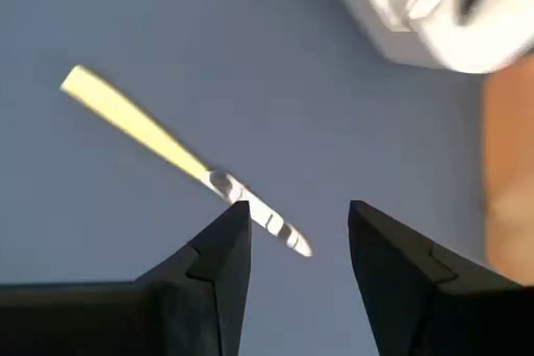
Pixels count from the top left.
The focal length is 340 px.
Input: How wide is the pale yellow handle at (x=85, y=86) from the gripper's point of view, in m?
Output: About 0.02 m.
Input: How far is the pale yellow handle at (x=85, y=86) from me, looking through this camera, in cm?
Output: About 23 cm.
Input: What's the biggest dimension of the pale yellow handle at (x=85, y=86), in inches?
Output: About 4 in.
